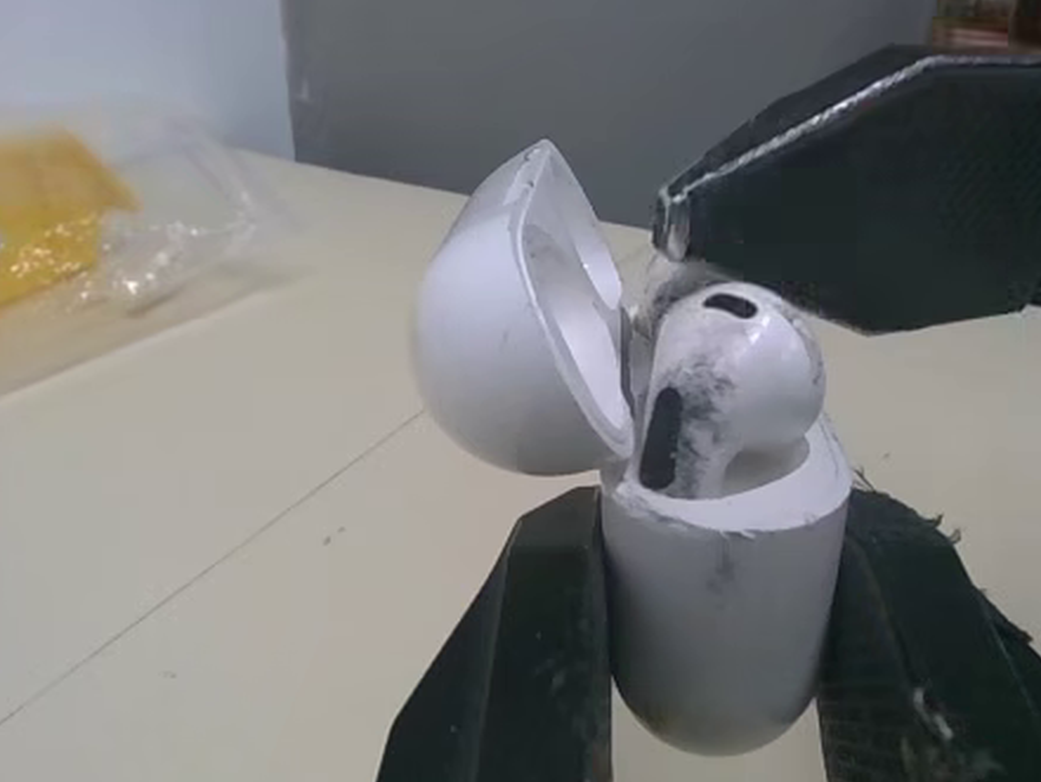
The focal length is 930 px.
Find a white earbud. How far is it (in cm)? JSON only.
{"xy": [737, 367], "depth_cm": 6.6}
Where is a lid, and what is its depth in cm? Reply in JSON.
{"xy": [518, 313], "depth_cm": 6.6}
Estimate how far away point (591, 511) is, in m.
0.081
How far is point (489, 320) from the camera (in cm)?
6.7
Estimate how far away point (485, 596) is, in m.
0.072
